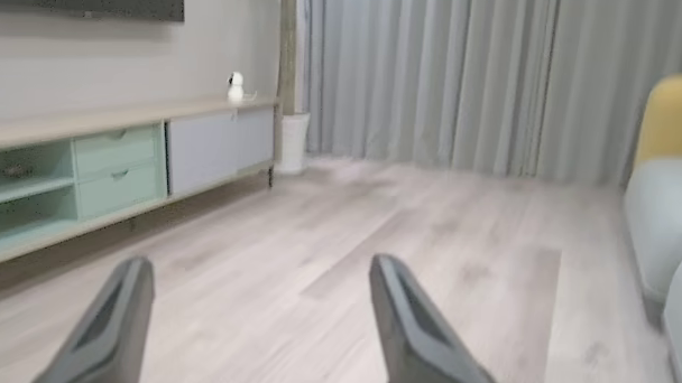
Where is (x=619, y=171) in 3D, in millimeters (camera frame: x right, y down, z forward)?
(1628, -108, 3502)

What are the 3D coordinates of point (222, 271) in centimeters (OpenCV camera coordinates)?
(-42.1, 28.6, 190.8)

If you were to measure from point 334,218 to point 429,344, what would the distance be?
252.6 centimetres

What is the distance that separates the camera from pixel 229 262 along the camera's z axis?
1.997 metres

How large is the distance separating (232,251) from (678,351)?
4.711ft

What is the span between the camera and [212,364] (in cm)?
133.0

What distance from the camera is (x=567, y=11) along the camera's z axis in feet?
11.341

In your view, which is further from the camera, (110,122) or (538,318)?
(110,122)

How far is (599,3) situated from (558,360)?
2588 millimetres

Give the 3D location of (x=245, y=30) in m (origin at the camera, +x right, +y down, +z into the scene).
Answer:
(-0.569, -0.951, 3.253)

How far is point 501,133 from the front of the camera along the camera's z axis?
12.154 ft

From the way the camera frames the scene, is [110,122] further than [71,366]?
Yes

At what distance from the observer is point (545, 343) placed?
1554mm

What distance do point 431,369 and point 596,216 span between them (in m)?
3.011

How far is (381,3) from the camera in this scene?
382.8cm

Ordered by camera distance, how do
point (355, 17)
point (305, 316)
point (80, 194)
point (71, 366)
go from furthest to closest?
point (355, 17) → point (80, 194) → point (305, 316) → point (71, 366)

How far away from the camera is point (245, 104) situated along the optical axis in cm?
268.7

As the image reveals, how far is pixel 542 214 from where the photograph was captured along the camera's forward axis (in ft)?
9.311

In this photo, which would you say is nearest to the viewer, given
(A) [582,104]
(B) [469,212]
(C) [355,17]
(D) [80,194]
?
(D) [80,194]

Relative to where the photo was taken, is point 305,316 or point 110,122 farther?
point 110,122

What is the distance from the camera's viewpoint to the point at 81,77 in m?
2.175

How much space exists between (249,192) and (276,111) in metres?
0.468

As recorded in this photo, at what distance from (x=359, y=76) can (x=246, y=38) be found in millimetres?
985
